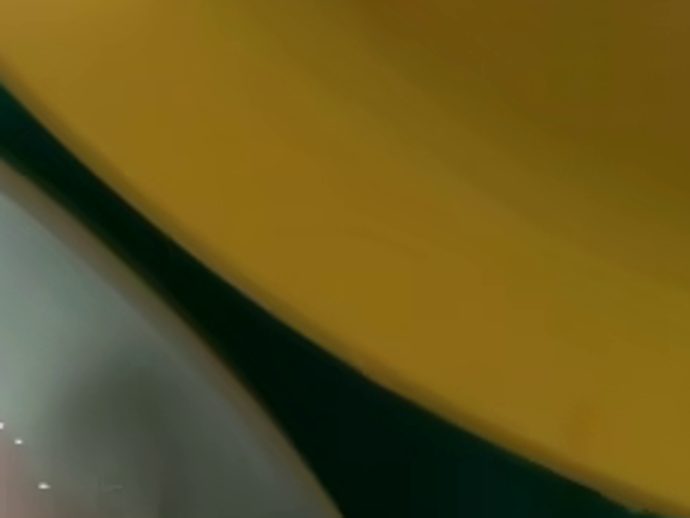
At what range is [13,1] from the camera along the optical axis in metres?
0.067

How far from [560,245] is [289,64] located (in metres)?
0.024

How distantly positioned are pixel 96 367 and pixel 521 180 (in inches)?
1.49

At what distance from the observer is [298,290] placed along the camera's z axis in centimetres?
7.1

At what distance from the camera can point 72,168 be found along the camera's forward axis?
0.080 m

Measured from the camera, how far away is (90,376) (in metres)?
0.081

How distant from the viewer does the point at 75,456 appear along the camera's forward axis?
84mm

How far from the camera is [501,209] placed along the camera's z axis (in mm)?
73

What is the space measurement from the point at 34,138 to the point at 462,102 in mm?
35

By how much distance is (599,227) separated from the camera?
0.073 meters

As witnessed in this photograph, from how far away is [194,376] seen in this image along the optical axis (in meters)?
0.078

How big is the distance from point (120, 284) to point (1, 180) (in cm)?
1.3

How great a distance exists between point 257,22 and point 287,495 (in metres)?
0.038

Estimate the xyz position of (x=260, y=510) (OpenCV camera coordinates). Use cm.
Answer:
(-0.7, 2.1, 8.1)

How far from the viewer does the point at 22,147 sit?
3.16 inches

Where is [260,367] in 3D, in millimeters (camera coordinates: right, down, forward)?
(-7, 9, 83)

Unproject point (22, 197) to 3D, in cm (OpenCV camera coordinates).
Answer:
(-2.6, -0.5, 7.8)
